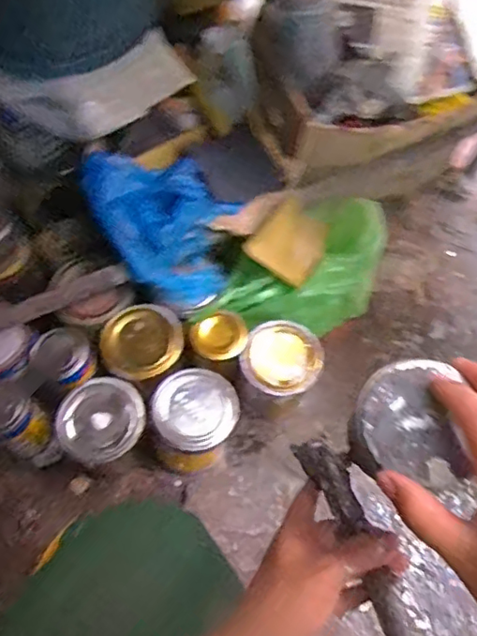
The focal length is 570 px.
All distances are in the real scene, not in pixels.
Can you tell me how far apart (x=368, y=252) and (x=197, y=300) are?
24.5 centimetres

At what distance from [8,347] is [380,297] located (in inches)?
22.30

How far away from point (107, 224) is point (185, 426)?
0.271 meters

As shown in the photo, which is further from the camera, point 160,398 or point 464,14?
point 464,14

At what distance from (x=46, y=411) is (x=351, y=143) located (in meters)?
0.557

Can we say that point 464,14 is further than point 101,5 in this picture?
Yes

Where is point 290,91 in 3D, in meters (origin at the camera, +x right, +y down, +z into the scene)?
(0.071, -0.303, 0.753)

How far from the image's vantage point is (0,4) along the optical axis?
0.577 meters

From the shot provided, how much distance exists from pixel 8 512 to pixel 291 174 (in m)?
0.607

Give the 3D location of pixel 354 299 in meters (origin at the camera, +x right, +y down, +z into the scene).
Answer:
(0.190, -0.031, 0.924)

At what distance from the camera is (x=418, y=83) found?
81.7 centimetres

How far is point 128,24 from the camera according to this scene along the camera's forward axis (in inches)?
30.66

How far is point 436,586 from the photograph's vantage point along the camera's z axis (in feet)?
2.584

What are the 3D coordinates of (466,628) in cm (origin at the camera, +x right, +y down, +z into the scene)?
(30.3, 40.9, 76.4)

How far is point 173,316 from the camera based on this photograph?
0.777 m

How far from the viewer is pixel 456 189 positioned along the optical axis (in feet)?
3.371

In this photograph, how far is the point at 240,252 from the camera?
772 mm

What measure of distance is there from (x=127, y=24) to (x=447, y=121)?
1.580ft

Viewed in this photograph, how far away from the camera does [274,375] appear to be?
2.451ft

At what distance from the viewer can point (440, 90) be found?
82.1cm

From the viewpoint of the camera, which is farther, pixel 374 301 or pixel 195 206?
pixel 374 301
